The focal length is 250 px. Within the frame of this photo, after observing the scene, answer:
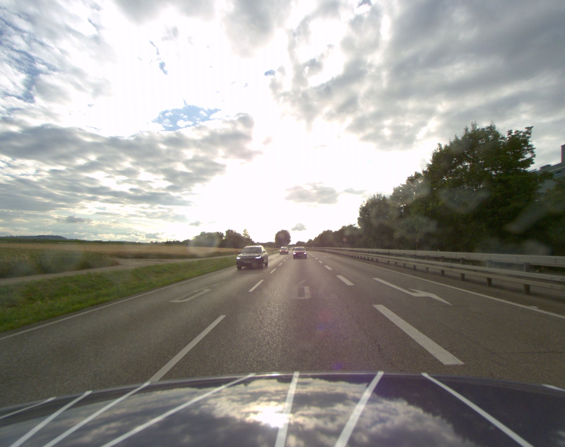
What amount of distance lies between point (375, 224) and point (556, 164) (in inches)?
1127

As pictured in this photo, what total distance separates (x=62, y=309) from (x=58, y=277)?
8235 millimetres

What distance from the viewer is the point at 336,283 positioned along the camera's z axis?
10276 mm

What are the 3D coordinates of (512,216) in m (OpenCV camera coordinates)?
(19.07, -0.60, 19.55)

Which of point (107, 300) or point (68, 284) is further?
point (68, 284)

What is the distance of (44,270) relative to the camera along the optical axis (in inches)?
568

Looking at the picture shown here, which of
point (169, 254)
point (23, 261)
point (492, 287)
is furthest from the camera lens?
point (169, 254)

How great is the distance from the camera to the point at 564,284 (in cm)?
490

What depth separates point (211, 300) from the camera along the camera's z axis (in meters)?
7.83

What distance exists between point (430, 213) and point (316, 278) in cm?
2285

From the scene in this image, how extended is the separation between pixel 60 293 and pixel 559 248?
4031 centimetres

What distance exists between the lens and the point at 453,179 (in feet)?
78.7

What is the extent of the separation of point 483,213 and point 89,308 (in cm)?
2758

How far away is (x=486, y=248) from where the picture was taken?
22811 mm

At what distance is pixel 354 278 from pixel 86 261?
1755 cm

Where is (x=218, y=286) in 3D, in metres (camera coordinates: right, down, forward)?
(-2.71, 2.74, 10.70)

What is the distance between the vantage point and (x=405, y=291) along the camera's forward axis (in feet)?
27.1

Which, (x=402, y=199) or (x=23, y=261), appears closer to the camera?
(x=23, y=261)

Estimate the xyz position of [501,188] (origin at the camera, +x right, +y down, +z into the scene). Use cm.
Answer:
(1800, -280, 1960)

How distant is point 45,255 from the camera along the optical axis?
59.1ft

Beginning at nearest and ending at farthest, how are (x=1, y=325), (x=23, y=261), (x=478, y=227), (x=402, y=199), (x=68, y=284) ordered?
(x=1, y=325)
(x=68, y=284)
(x=23, y=261)
(x=478, y=227)
(x=402, y=199)

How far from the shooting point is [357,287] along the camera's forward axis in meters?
9.28

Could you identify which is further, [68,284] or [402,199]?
[402,199]
